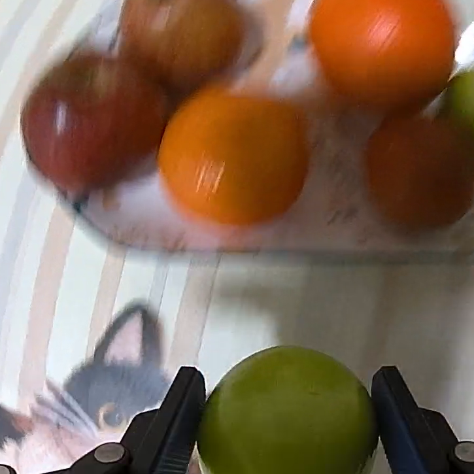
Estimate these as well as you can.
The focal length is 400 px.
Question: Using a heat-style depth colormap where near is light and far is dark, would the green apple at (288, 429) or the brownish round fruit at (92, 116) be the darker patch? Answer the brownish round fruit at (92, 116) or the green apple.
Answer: the brownish round fruit

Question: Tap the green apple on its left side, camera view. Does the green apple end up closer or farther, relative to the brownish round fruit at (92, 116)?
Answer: farther

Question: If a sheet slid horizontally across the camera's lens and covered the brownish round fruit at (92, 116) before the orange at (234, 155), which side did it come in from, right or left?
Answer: left

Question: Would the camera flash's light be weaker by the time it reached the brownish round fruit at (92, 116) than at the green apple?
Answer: yes

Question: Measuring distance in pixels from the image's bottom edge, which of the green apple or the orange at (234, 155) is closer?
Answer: the green apple

